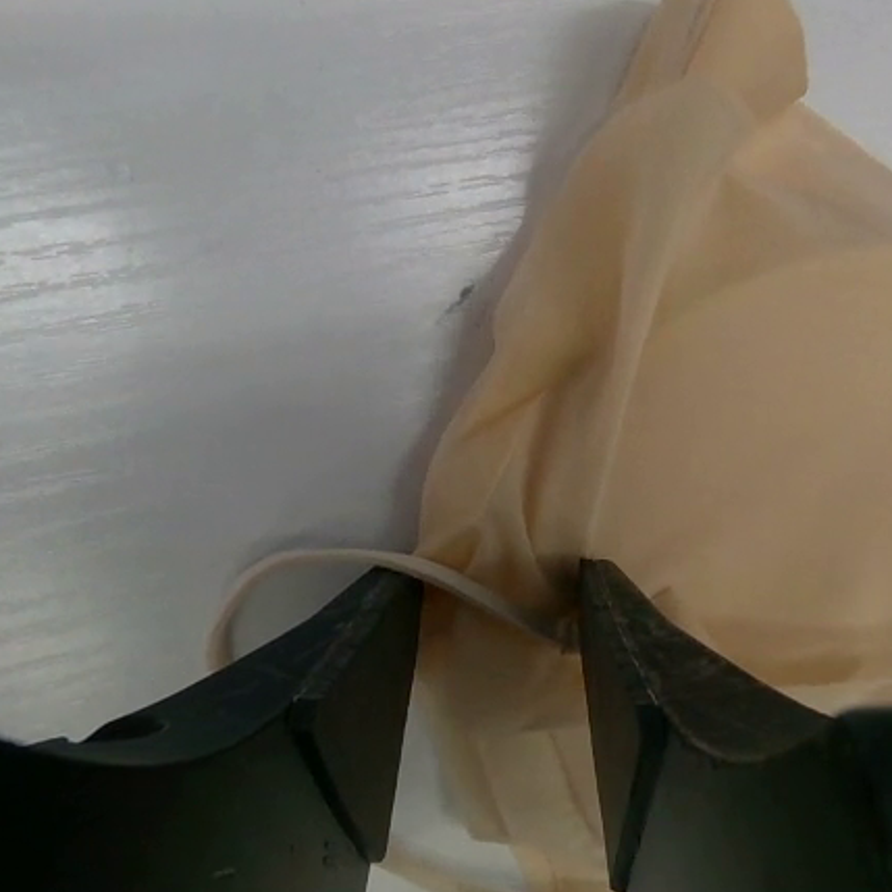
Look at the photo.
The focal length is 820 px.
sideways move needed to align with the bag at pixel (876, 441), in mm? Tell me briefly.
From here, 71 millimetres right.
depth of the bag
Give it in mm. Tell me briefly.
151 millimetres from the camera.
